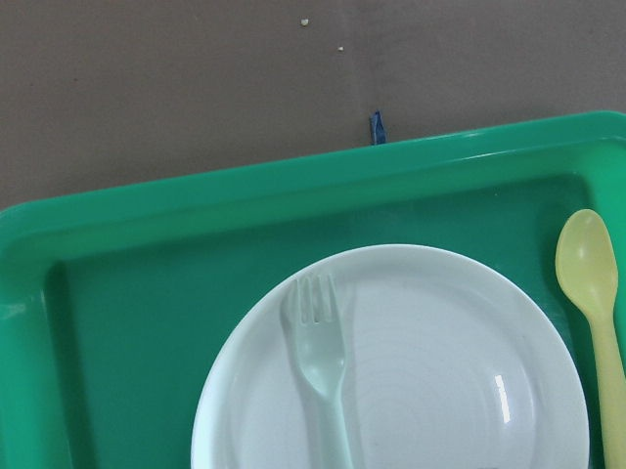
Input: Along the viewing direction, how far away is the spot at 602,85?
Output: About 25.2 centimeters
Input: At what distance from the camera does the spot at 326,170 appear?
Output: About 20.4 centimeters
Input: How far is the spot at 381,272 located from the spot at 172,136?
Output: About 12.6 centimeters
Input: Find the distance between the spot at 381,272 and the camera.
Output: About 22.1 centimeters
